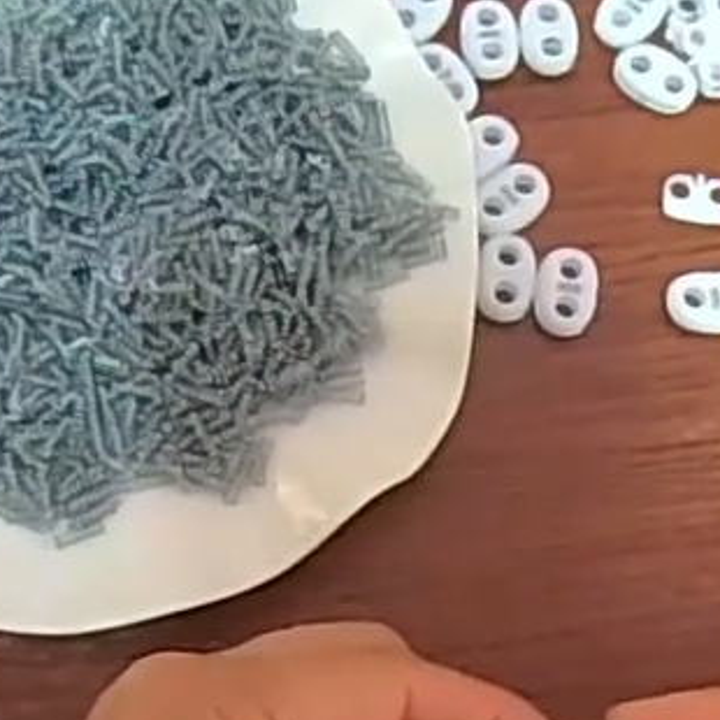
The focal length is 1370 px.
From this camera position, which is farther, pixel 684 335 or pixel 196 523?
pixel 684 335

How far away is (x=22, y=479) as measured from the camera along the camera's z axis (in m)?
0.309

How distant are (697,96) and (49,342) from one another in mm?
180

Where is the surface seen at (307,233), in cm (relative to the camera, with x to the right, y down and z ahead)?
(-1.3, -3.0, 32.7)

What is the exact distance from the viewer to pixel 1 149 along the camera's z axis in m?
0.325

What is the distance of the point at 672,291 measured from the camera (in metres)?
0.343

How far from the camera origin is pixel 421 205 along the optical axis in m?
0.330

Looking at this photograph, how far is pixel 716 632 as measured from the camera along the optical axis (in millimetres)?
320

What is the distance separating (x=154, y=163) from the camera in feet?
1.073

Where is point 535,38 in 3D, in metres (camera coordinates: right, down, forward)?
(0.047, -0.086, 0.363)

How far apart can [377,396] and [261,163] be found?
6.4cm

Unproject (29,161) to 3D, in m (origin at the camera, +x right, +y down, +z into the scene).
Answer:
(-0.079, -0.048, 0.326)

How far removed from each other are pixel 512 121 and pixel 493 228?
3.2cm

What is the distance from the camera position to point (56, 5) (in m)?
0.336

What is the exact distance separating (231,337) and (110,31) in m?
0.082

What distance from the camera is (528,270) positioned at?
342 mm

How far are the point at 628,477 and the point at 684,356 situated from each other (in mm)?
35

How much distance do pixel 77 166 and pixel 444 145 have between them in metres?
0.089

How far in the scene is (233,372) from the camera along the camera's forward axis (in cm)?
31.8
